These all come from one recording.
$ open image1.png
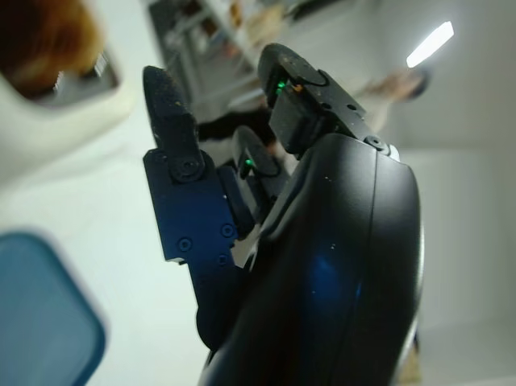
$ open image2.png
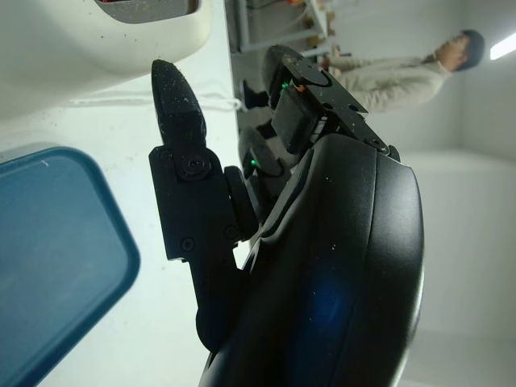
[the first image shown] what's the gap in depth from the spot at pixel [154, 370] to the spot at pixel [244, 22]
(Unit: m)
It's 1.500 m deeper.

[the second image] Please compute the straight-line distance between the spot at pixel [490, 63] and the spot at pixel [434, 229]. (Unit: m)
The distance is about 2.135 m.

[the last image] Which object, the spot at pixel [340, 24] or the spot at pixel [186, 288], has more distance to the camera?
The spot at pixel [340, 24] lies farther out.

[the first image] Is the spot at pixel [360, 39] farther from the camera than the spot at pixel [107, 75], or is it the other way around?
The spot at pixel [360, 39] is the farther one.

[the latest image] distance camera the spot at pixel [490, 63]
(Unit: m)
The spot at pixel [490, 63] sits about 2.819 m away.

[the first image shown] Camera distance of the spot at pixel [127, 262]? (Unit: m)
0.345 m, roughly.

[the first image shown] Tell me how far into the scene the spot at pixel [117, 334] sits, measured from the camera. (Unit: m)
The depth is 0.302 m.

